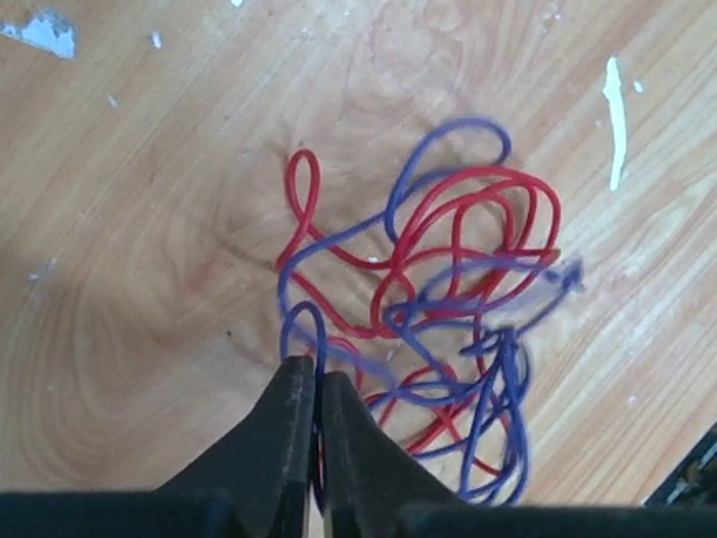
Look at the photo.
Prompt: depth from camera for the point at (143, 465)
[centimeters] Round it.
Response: It's about 17 cm away.

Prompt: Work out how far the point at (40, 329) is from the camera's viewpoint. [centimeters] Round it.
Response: About 15 cm from the camera.

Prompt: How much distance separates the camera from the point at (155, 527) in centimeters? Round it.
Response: 3 cm.

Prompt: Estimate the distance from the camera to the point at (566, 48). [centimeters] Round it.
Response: Somewhere near 18 cm.

